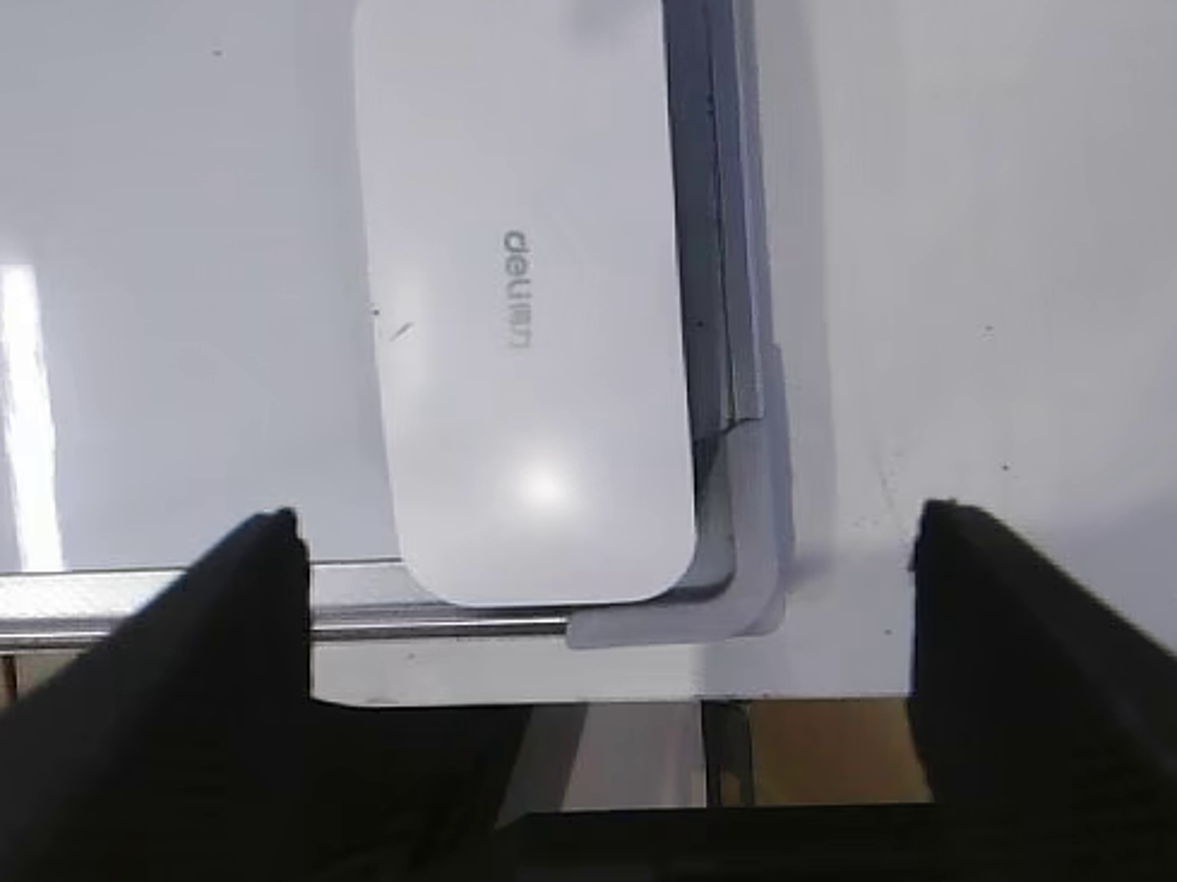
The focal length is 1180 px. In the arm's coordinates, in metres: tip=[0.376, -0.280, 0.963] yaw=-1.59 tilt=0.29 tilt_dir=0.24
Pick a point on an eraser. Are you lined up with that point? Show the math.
Eraser: pixel (520, 272)
Spot straight below the gripper: (636, 389)
Offset right in the picture ≈ -0.021 m
Offset up in the picture ≈ 0.022 m
Picture right, in the arm's axes = (cos(yaw), sin(yaw)) = (cos(-1.59), sin(-1.59)) = (-0.019, -1.000)
Picture up, in the arm's axes = (-sin(yaw), cos(yaw)) = (1.000, -0.019)
Move = offset right · picture right + offset up · picture up = -0.021 · (-0.019, -1.000) + 0.022 · (1.000, -0.019) = (0.022, 0.021) m
Goal = tip + move = (0.376, -0.280) + (0.022, 0.021) = (0.398, -0.259) m
Length of the move = √(0.022² + 0.021²) = 0.030 m
Lined up (within 0.02 m)? 0.030 ≥ 0.02, so no
